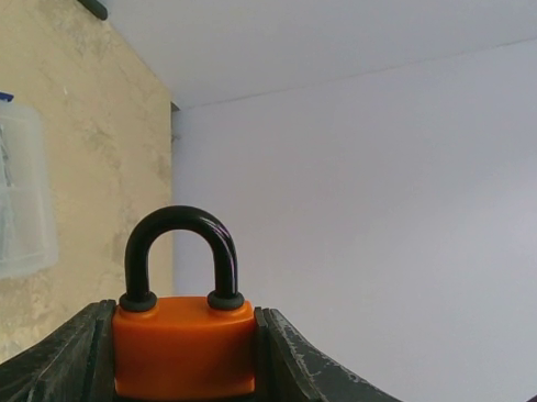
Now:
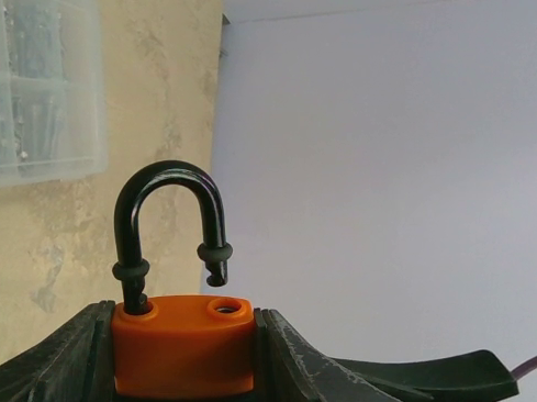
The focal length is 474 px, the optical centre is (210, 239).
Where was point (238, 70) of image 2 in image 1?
[192, 151]
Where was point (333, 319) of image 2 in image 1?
hidden
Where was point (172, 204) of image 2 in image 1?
hidden
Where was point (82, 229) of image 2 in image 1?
[41, 321]
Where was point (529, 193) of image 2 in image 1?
[476, 237]
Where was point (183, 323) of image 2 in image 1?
moved
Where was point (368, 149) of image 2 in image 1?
[321, 212]
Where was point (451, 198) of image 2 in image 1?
[405, 249]
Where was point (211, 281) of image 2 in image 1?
moved
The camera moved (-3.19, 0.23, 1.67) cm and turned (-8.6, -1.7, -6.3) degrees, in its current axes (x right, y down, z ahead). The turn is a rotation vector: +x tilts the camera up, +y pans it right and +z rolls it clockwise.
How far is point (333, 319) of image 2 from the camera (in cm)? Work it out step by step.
Match in image 1: hidden, so can't triangulate
Depth ≈ 69.8 cm
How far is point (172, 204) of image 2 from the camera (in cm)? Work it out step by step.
Match in image 1: hidden, so can't triangulate
Depth ≈ 61.9 cm
